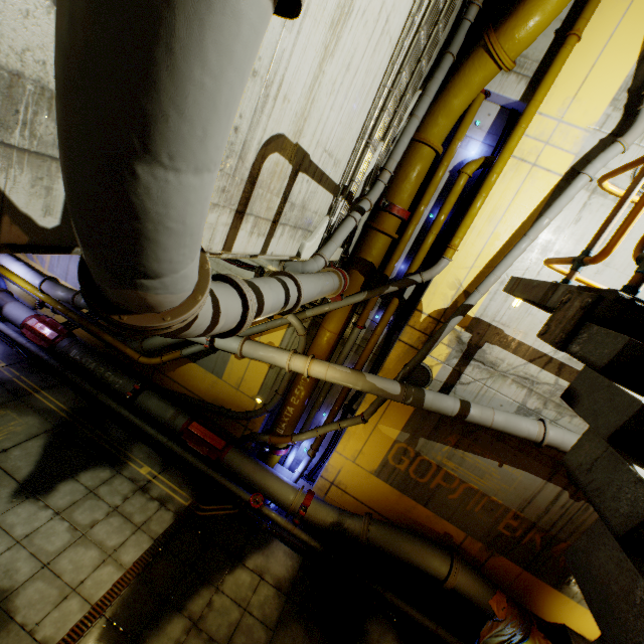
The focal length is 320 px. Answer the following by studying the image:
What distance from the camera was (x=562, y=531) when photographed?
8.38 metres

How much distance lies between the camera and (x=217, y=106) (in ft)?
3.21

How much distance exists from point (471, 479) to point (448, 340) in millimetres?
3950

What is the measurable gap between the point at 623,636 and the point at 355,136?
5.73 m

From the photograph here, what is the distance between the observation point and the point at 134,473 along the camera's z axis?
8.60 metres

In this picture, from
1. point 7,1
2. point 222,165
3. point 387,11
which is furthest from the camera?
point 387,11

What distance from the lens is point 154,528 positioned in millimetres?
7609

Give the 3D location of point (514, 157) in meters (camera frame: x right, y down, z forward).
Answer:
(4.36, -3.72, 7.28)

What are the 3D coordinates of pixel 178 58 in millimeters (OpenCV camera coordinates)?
(-372, -683, 836)

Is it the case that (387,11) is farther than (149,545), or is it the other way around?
(149,545)

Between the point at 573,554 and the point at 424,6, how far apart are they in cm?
696

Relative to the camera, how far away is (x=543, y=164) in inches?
281

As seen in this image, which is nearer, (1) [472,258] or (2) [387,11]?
(2) [387,11]

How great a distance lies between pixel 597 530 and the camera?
131 centimetres

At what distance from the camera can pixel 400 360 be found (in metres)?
8.82

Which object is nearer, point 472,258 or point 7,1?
point 7,1

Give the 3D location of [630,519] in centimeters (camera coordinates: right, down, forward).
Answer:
(116, 74, 121)

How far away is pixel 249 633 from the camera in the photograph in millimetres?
6621

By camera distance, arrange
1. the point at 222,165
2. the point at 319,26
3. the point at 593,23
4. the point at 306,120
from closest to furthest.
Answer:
the point at 222,165 < the point at 319,26 < the point at 306,120 < the point at 593,23

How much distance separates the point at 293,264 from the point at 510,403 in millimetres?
6664

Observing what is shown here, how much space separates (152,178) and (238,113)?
6.61 ft

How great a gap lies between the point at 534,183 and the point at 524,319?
3104 millimetres

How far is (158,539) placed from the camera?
7422 mm
